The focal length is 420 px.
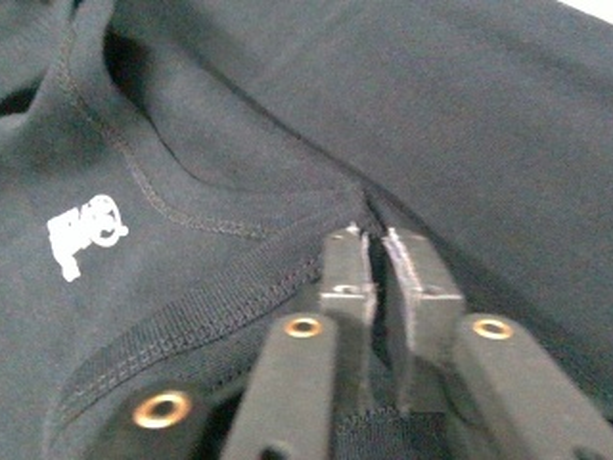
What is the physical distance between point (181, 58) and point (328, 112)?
0.070 metres

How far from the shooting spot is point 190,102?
160mm

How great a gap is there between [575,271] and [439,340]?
0.055 metres

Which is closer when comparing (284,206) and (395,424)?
(395,424)

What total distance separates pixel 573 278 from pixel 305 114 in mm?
99

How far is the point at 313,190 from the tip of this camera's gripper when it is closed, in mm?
24

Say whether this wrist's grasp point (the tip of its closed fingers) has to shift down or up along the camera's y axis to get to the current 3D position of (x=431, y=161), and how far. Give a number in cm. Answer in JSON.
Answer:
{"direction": "up", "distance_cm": 2.8}

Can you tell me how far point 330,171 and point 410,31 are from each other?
0.068 m

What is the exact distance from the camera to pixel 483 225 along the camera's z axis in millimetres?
115

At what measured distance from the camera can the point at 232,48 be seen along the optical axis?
0.171 meters

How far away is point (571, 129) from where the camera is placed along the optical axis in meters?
0.114

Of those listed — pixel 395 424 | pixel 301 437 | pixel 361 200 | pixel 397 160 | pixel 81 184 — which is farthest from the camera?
pixel 81 184

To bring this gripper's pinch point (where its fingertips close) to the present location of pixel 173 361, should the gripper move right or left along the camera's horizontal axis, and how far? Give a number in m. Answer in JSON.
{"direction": "left", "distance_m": 0.045}

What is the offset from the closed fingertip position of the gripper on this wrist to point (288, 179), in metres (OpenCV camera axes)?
(-0.021, -0.022, 0.015)

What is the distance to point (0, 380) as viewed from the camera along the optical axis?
0.142 m

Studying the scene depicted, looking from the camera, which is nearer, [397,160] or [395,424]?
[395,424]

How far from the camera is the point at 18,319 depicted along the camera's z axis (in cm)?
15.3

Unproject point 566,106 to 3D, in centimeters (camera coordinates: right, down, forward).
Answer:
(7.6, -3.6, 11.7)

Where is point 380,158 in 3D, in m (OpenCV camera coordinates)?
(0.024, -0.023, 0.133)

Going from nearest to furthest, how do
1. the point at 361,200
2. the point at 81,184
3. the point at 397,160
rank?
the point at 361,200
the point at 397,160
the point at 81,184

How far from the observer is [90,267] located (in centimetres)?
14.6

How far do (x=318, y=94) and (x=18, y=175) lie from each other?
0.408ft

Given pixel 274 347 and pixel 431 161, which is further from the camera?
pixel 431 161

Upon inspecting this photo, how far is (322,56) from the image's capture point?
156 mm

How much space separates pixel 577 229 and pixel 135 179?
146mm

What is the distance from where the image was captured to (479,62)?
13.2 cm

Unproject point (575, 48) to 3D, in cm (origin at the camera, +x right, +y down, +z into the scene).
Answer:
(8.2, -5.5, 12.1)
